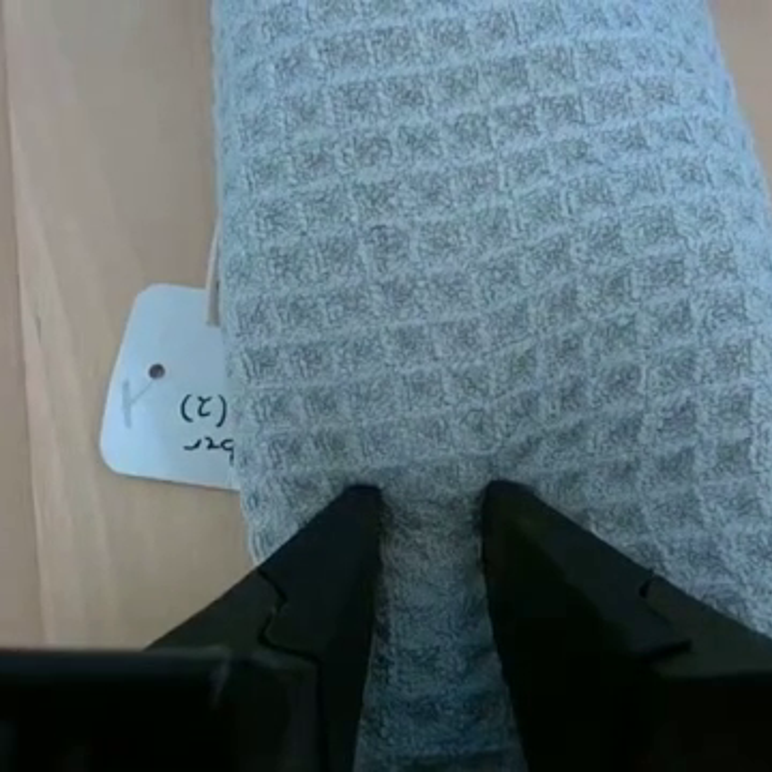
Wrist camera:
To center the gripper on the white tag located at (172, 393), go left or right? Left
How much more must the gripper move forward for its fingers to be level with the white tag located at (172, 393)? 16 millimetres
